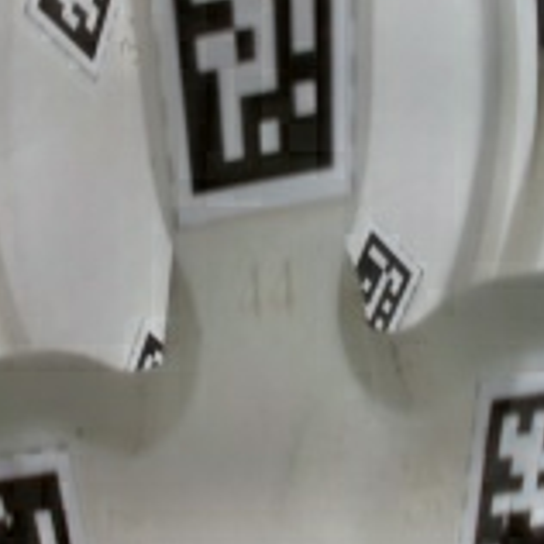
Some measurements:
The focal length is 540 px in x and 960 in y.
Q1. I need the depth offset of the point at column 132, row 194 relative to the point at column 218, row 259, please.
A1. 11.4 cm

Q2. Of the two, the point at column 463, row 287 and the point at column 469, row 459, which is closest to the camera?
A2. The point at column 469, row 459

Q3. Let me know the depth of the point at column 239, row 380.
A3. 8.5 cm

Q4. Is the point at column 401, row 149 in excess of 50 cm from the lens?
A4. Nope

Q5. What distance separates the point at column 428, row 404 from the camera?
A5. 9.1 cm

